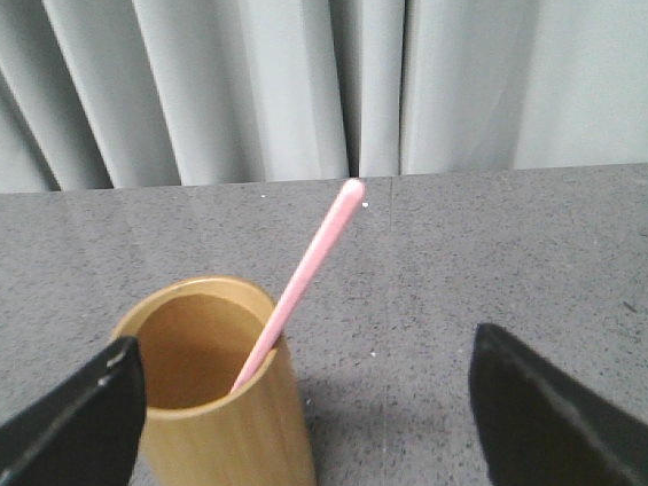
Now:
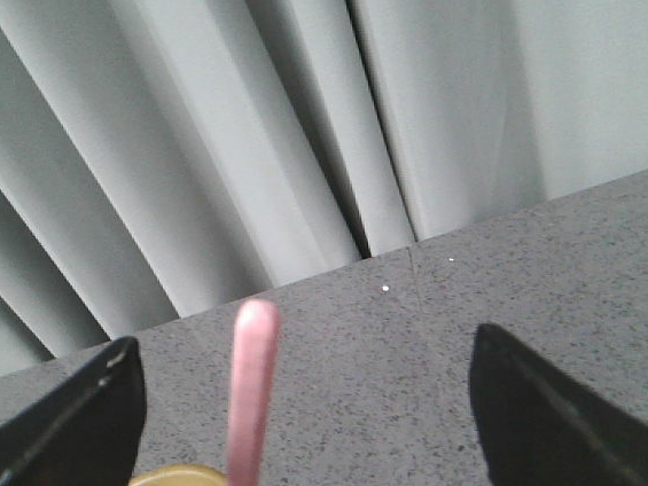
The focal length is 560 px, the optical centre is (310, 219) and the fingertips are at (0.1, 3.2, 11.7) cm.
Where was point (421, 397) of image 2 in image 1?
[374, 288]
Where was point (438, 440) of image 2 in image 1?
[380, 319]
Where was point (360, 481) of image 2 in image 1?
[316, 334]
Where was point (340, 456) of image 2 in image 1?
[304, 315]
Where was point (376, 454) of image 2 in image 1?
[332, 319]
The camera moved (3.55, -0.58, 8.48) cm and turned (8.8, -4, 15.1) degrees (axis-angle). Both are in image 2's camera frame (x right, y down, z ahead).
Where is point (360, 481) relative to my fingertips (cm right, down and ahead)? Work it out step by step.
Match in image 1: (316, 334)
Lens distortion: small
Without the rotation = (316, 334) rotated by (-8.8, 4, -15.1) degrees = (399, 416)
Parallax in y = 416 - 481 = -65 px
Pixels from centre = 416 - 219 = 197 px
Depth = (focal length × move down - pixels from centre × move ahead) / parallax = (560 × (-0.58) - 197 × 8.48) / (-65) = (-324.8 - 1670.56) / (-65) = -1995.36 / (-65) = 30.7 cm
Right of the camera = (x - centre x) × depth / focal length = (360 - 310) × 30.7 / 560 = 2.7 cm
Down from the camera = (y - centre y) × depth / focal length = (481 - 219) × 30.7 / 560 = 14.4 cm
From the fingertips = (right, down, depth) - fingertips = (2.7, 14.4, 30.7) - (0.1, 3.2, 11.7) = (2.6, 11.2, 19.0) cm
Between the fingers? no
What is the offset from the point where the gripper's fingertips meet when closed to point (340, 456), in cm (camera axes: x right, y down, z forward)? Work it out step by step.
Match in image 1: (304, 315)
Lens distortion: small
Without the rotation = (304, 315) rotated by (-8.8, 4, -15.1) degrees = (381, 399)
Parallax in y = 399 - 456 = -57 px
Pixels from centre = 399 - 219 = 180 px
Depth = (focal length × move down - pixels from centre × move ahead) / parallax = (560 × (-0.58) - 180 × 8.48) / (-57) = (-324.8 - 1526.4) / (-57) = -1851.2 / (-57) = 32.5 cm
Right of the camera = (x - centre x) × depth / focal length = (340 - 310) × 32.5 / 560 = 1.7 cm
Down from the camera = (y - centre y) × depth / focal length = (456 - 219) × 32.5 / 560 = 13.8 cm
From the fingertips = (right, down, depth) - fingertips = (1.7, 13.8, 32.5) - (0.1, 3.2, 11.7) = (1.6, 10.6, 20.8) cm
Between the fingers? no
